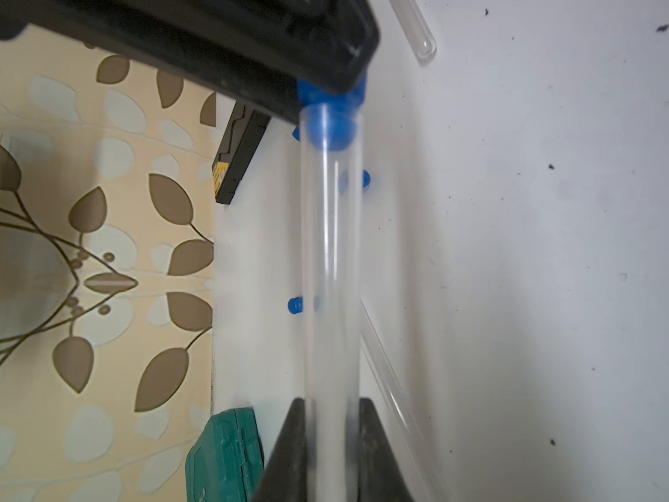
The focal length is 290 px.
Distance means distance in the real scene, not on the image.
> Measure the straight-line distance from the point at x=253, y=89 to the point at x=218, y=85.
8 millimeters.
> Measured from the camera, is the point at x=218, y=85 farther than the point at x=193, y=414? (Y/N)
N.
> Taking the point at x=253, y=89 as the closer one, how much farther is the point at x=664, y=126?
42 millimeters.
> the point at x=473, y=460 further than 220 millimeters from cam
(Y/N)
N.
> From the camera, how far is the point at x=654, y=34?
117 millimeters.
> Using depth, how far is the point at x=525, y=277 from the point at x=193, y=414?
618 millimeters.
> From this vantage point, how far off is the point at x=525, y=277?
146 millimeters.
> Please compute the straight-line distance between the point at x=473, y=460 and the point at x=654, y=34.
205 millimeters.
